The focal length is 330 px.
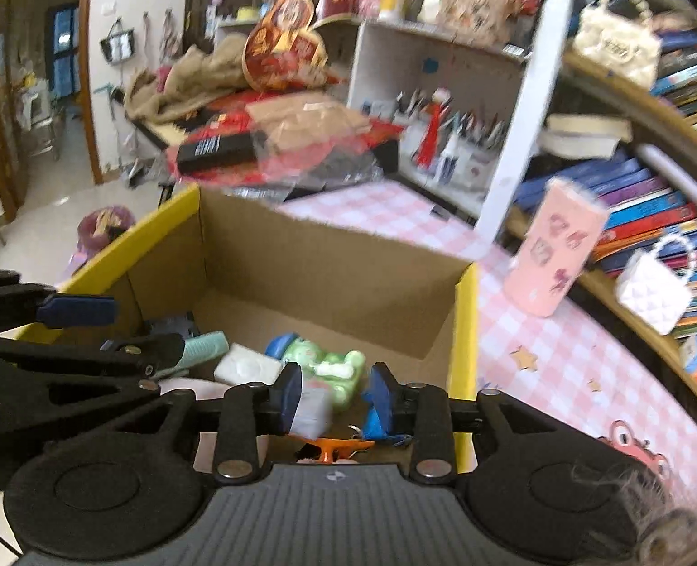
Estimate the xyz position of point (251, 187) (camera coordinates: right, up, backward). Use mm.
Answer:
(-145, 144, -479)

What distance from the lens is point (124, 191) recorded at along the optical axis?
1.915m

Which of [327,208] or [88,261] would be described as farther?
[88,261]

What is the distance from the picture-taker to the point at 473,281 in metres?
0.225

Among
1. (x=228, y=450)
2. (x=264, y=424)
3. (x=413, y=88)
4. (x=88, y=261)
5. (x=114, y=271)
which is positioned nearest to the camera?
(x=228, y=450)

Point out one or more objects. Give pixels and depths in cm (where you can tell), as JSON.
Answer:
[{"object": "blue cap", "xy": [282, 343], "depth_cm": 25.7}, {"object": "white block", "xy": [247, 366], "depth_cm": 22.1}, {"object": "small white staple box", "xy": [310, 411], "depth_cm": 19.6}, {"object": "white quilted bag", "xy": [654, 289]}, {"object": "pink patterned case", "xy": [555, 248], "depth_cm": 34.5}, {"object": "pink-checked tablecloth", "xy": [550, 352], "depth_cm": 35.7}]

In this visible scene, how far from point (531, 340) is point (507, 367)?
67 mm

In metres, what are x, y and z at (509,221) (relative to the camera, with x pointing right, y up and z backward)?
(0.269, 0.103, -0.513)

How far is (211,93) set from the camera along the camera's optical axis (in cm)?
77.9

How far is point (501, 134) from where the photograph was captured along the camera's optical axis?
64.2 cm

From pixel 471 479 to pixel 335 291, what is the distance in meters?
0.245

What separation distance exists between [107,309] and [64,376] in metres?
0.089

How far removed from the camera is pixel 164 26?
1588mm

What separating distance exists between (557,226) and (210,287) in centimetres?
39.4

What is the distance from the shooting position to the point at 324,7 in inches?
22.56

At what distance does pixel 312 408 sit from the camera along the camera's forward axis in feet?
0.651

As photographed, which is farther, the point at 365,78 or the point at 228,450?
the point at 365,78

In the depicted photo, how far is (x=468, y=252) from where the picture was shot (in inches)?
19.14
